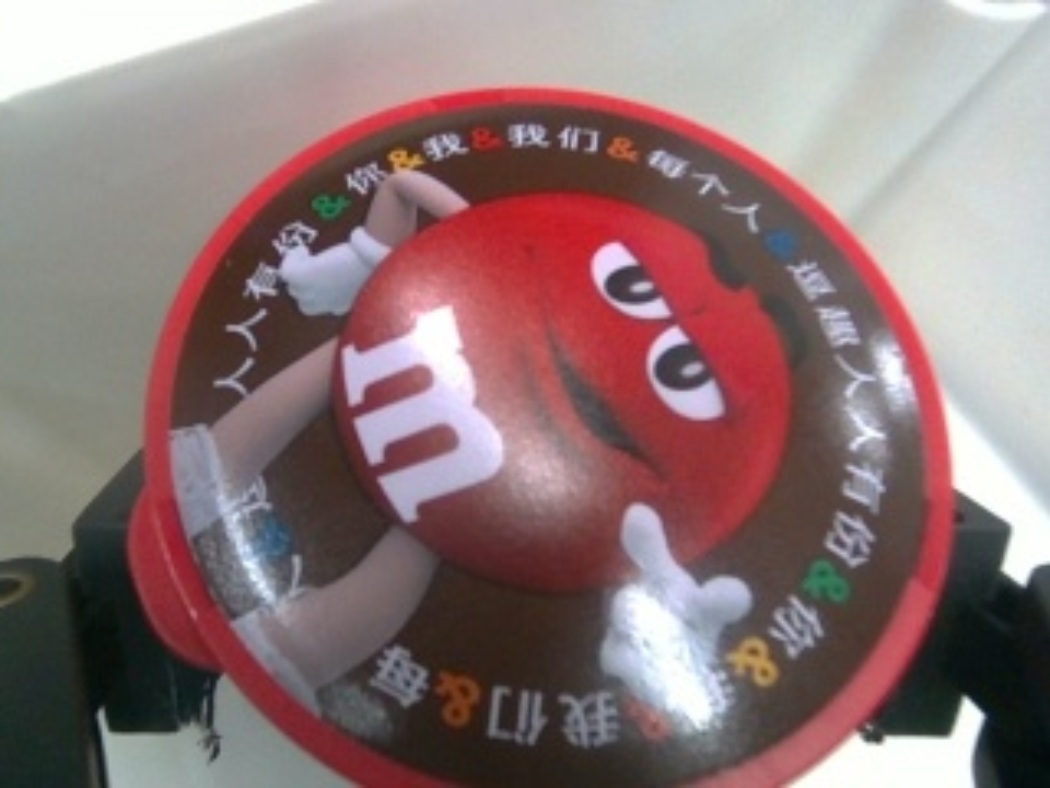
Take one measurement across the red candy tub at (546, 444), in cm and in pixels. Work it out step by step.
True size ≈ 5.7 cm
Edge pixels: (149, 436), (943, 436)
Size in the image = 943 − 149 = 794 px
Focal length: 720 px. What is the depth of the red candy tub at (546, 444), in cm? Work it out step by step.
Depth = focal length × true size / size in the image = 720 × 5.7 / 794 = 5.2 cm
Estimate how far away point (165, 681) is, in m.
0.061
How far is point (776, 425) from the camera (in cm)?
5.1
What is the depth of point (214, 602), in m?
0.046
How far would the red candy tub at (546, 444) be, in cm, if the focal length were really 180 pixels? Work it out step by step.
Depth = focal length × true size / size in the image = 180 × 5.7 / 794 = 1.3 cm
